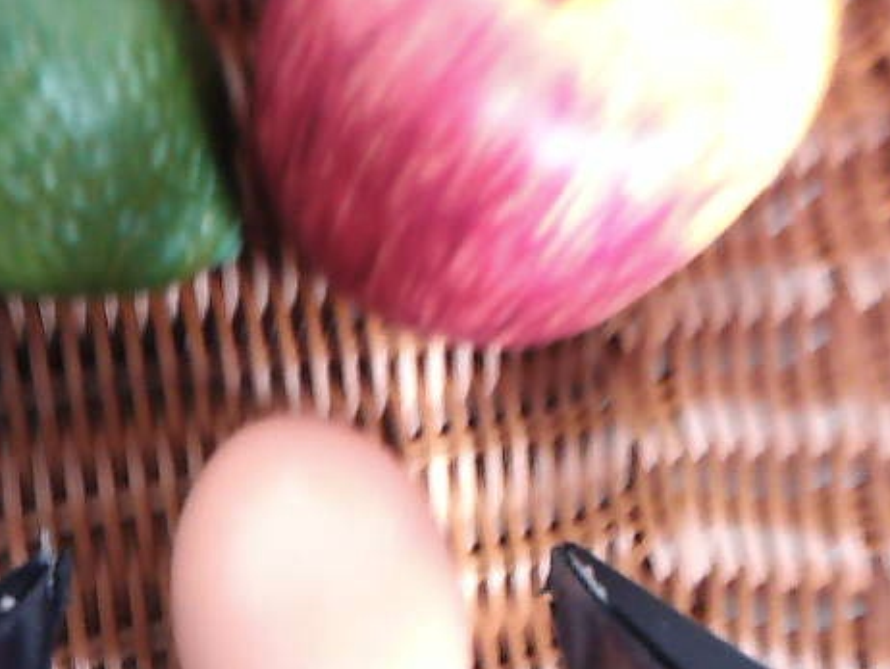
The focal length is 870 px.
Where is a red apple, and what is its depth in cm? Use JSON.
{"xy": [521, 103], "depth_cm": 8.9}
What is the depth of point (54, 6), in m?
0.101
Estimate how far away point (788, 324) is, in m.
0.138
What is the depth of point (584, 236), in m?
0.097
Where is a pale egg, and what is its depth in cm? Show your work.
Pixel: (324, 642)
Edge pixels: (174, 621), (469, 621)
Apparent size = 469 − 174 = 295 px
Actual size ≈ 4.2 cm
Depth = focal length × actual size ÷ apparent size = 870 × 4.2 ÷ 295 = 12.4 cm
